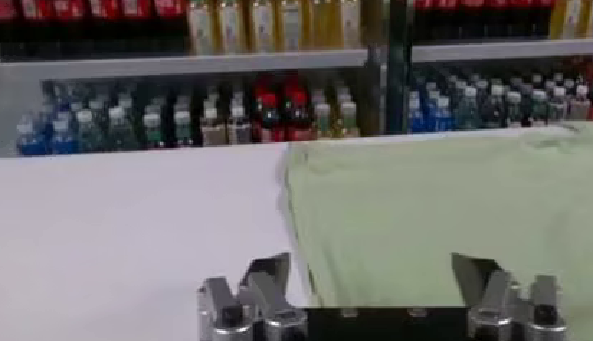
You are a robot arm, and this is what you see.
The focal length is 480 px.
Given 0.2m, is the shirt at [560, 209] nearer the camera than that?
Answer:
nope
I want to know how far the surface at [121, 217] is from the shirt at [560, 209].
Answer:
0.369m
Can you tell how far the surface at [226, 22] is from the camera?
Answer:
1.141m
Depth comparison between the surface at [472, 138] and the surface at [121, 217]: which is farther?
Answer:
the surface at [472, 138]
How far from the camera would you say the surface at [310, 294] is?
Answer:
0.318m
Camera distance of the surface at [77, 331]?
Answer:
0.299m
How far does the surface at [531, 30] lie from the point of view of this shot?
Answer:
1.231m
